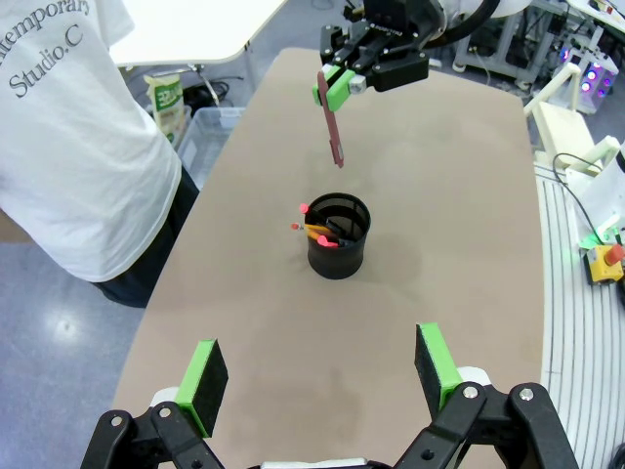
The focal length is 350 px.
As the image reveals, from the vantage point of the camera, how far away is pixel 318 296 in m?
0.497

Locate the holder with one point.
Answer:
(338, 244)

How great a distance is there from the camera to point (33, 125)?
0.357m

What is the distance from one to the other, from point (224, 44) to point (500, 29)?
84.74 inches

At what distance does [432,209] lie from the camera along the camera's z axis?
0.561 m

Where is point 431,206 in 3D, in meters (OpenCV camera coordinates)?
(0.191, -0.062, 0.564)

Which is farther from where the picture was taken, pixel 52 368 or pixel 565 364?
pixel 52 368

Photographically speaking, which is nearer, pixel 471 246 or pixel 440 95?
pixel 471 246

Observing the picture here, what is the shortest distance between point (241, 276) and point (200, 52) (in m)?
0.647

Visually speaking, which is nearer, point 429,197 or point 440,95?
point 429,197

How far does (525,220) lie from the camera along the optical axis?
0.548m

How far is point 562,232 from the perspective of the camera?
0.686m

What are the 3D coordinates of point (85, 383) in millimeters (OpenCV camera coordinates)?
(-1053, 638, 1292)

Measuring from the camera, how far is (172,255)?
0.529 metres

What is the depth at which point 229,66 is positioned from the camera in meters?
2.227

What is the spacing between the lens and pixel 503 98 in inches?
27.61

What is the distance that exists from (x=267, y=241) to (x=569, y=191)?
2.369ft

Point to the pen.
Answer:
(335, 134)

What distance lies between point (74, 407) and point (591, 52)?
3.538 m
